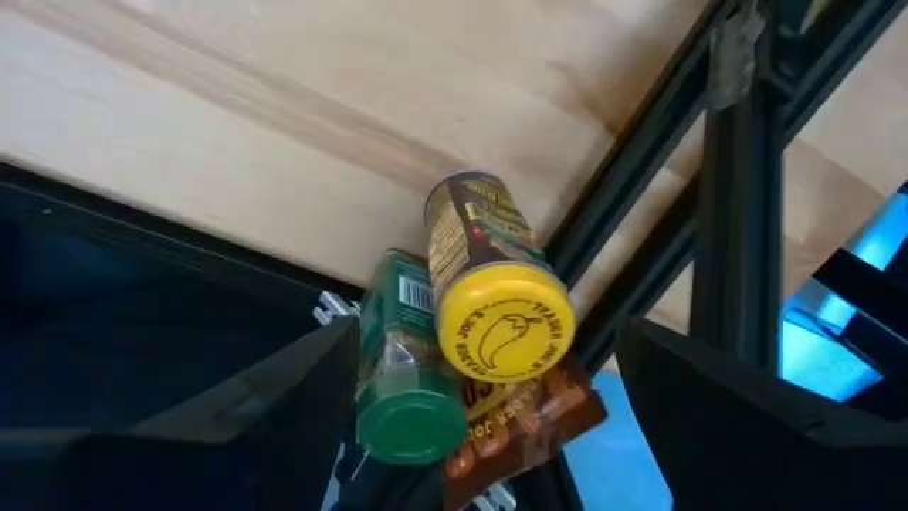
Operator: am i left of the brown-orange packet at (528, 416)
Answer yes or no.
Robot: Yes.
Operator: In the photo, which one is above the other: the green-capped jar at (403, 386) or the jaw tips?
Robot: The jaw tips.
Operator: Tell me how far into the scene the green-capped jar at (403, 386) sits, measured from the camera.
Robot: About 0.18 m.
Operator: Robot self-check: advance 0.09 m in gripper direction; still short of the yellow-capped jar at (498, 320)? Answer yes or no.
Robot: No.
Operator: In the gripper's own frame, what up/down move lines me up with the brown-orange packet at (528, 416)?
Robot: 0.07 m down.
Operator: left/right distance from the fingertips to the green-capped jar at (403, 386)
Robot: 0.03 m to the left.
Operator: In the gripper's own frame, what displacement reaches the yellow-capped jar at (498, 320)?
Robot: 0.01 m to the right, then 0.02 m down, then 0.05 m forward.
